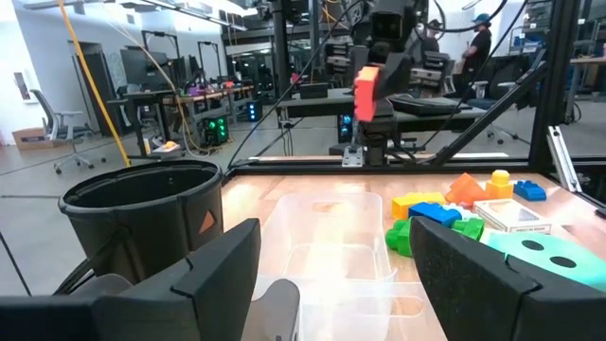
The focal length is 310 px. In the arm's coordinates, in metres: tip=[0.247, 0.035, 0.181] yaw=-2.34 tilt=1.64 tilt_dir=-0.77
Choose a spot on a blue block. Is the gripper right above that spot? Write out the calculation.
Blue block: at (442, 214)
Going straight down, the gripper lands: below the picture
Offset right in the picture ≈ 0.166 m
Offset up in the picture ≈ 0.287 m
Picture right, in the arm's axes = (cos(yaw), sin(yaw)) = (cos(-2.34), sin(-2.34)) = (-0.696, -0.718)
Picture up, in the arm's axes = (-sin(yaw), cos(yaw)) = (0.718, -0.696)
Move = offset right · picture right + offset up · picture up = 0.166 · (-0.696, -0.718) + 0.287 · (0.718, -0.696) = (0.091, -0.319) m
New position = tip + move = (0.247, 0.035) + (0.091, -0.319) = (0.338, -0.284) m
Length of the move = √(0.091² + (-0.319)²) = 0.332 m
Lined up (within 0.02 m)? 0.332 ≥ 0.02, so no
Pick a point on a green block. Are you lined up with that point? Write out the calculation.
Green block: at (470, 227)
Going straight down, the gripper lands: below the picture
Offset right in the picture ≈ 0.190 m
Offset up in the picture ≈ 0.261 m
Picture right, in the arm's axes = (cos(yaw), sin(yaw)) = (cos(-2.34), sin(-2.34)) = (-0.696, -0.718)
Picture up, in the arm's axes = (-sin(yaw), cos(yaw)) = (0.718, -0.696)
Move = offset right · picture right + offset up · picture up = 0.190 · (-0.696, -0.718) + 0.261 · (0.718, -0.696) = (0.055, -0.318) m
New position = tip + move = (0.247, 0.035) + (0.055, -0.318) = (0.302, -0.283) m
Length of the move = √(0.055² + (-0.318)²) = 0.323 m
Lined up (within 0.02 m)? 0.323 ≥ 0.02, so no
